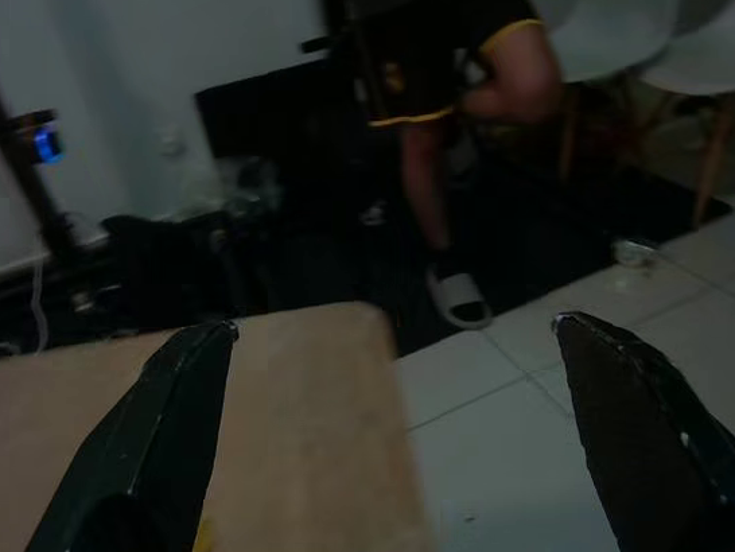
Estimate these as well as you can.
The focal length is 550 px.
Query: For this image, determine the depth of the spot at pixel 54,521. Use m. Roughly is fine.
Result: Around 0.07 metres
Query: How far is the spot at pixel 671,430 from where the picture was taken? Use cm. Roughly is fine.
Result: Around 8 centimetres
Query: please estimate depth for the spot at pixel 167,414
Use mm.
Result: Around 76 millimetres
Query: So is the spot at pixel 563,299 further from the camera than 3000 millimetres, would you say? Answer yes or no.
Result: No
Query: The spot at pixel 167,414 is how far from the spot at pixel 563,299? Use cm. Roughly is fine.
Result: Around 122 centimetres
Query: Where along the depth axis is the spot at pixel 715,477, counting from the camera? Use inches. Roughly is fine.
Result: Around 3 inches
